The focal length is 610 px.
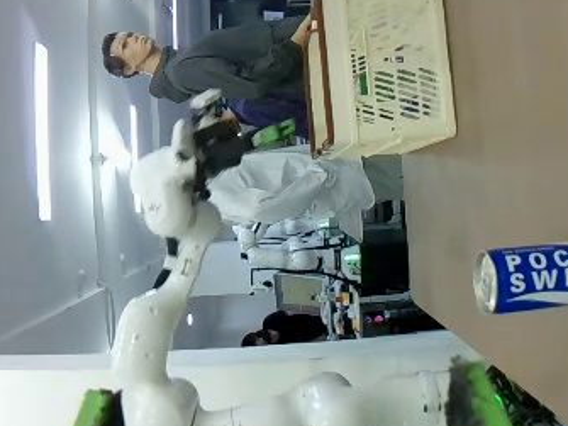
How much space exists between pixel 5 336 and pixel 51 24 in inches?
75.26

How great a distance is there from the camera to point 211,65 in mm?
2077

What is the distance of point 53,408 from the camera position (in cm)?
210.2

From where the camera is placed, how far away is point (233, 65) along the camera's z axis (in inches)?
81.47

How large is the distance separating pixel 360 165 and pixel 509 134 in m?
1.594

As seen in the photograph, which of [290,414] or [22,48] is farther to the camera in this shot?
[22,48]

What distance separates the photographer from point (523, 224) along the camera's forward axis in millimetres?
691

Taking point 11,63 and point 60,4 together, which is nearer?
point 11,63

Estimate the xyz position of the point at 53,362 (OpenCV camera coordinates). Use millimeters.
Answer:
(-909, 585, 2225)

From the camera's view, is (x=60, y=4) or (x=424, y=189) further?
(x=60, y=4)

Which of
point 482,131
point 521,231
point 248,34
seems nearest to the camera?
point 521,231

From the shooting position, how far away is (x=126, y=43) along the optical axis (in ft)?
7.377

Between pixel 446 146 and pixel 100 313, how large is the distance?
351.0cm

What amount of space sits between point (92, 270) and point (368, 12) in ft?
11.334

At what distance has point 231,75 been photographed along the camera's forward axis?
2051 millimetres

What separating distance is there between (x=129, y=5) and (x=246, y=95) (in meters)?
3.407

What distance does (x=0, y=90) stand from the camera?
2.854 meters

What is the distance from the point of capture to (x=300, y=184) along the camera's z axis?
215.9 cm

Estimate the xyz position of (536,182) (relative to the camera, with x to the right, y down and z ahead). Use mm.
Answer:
(282, -35, 639)

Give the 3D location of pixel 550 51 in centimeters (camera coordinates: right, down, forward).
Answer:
(27.4, -16.7, 57.0)

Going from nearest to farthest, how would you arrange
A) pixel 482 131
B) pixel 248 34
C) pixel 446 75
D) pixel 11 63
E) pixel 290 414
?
pixel 482 131, pixel 446 75, pixel 290 414, pixel 248 34, pixel 11 63

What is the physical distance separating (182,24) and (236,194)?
15.387 ft

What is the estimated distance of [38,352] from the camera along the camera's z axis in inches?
120.71
